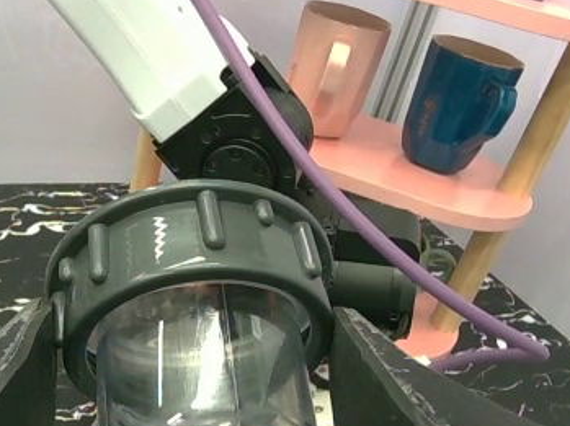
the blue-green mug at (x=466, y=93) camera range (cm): 54.2
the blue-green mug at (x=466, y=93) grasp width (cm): 8.6
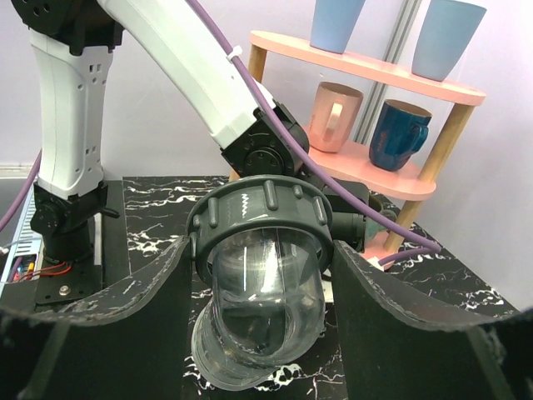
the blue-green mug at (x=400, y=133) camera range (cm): 54.1
